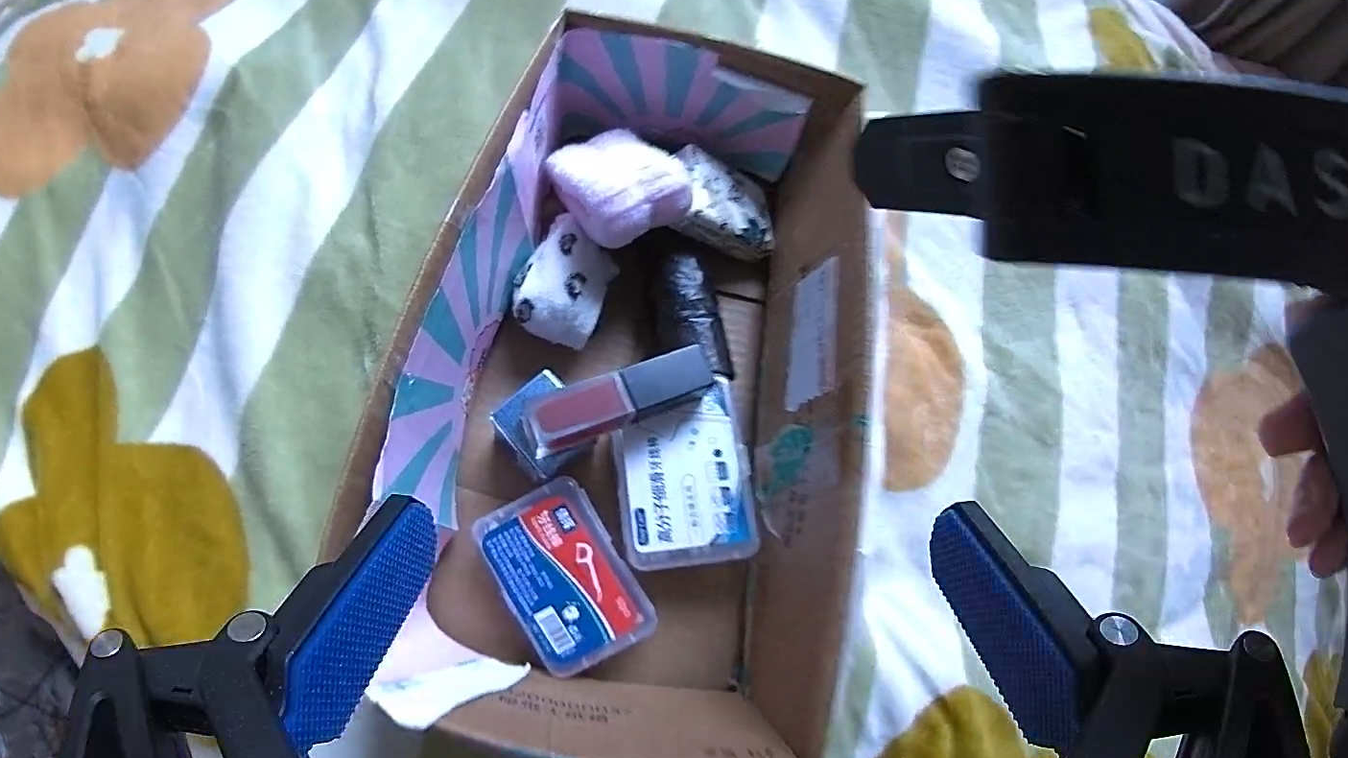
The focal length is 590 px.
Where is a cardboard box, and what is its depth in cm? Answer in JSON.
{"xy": [730, 690], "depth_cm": 24.2}
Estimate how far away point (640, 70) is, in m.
0.30
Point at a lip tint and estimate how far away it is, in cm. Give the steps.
Position in the image: (591, 409)
Opposite edges: (528, 433), (708, 361)
Size in pixels = sqrt((708 - 528)**2 + (433 - 361)**2) = 194 px
Real size ~ 8.3 cm
Depth = focal length * real size / size in pixels = 590 * 8.3 / 194 = 25.2 cm
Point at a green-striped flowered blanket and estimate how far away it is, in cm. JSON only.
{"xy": [197, 171], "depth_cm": 27.3}
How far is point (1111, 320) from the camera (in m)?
0.39
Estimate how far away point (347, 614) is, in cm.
7.3
